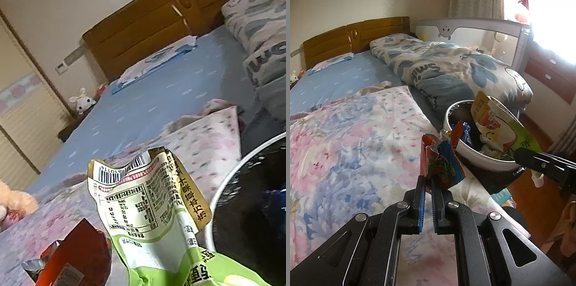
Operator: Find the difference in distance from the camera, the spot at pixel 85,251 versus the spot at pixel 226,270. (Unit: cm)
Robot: 7.5 cm
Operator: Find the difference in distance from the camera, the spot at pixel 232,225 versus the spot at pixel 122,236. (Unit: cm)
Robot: 11.8 cm
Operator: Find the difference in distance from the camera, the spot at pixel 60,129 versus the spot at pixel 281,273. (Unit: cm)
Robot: 250.9 cm
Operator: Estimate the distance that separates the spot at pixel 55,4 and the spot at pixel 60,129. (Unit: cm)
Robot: 118.8 cm
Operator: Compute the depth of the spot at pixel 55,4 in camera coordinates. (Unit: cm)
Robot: 243.3 cm
